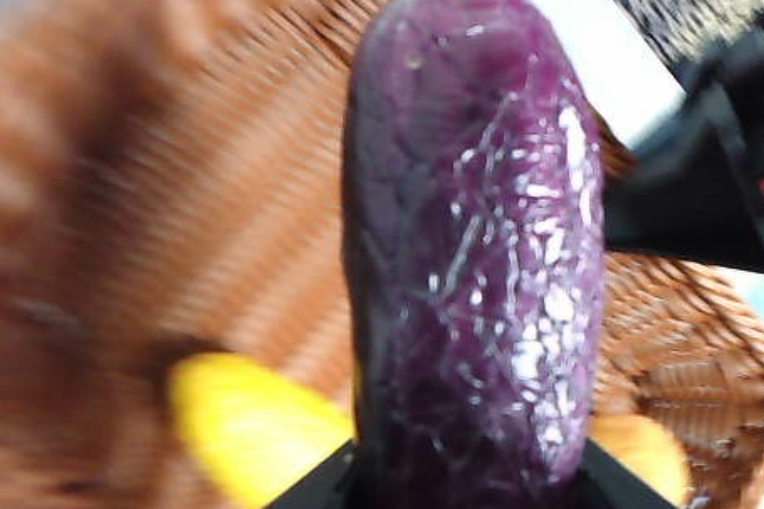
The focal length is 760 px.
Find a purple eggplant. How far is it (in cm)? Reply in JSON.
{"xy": [479, 335], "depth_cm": 9.6}
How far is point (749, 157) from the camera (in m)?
0.22
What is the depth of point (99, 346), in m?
0.25
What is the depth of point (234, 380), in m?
0.23
